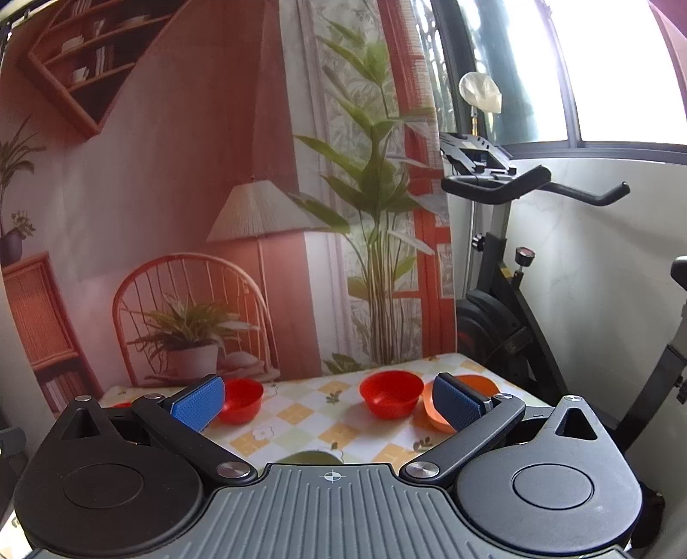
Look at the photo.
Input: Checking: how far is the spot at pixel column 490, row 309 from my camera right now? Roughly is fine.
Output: 33in
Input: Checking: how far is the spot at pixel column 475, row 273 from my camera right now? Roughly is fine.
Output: 40in
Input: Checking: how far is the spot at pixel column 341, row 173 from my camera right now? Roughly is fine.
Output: 29in
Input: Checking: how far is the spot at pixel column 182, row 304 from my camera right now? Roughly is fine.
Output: 29in
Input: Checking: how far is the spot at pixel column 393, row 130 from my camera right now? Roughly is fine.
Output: 29in
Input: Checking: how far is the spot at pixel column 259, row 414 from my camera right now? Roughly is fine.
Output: 24in
